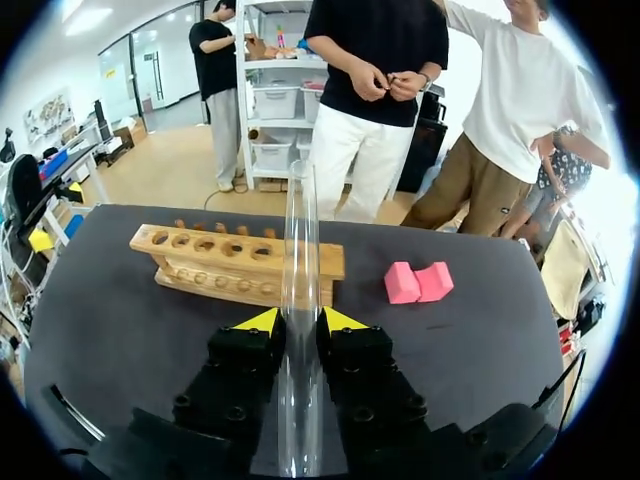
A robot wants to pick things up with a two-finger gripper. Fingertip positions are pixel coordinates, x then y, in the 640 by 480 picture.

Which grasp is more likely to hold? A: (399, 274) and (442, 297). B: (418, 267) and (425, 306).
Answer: B

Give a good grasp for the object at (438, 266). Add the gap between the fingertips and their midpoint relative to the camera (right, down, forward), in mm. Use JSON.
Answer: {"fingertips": [[412, 265], [430, 309]], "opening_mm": 74, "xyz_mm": [158, 74, 256]}

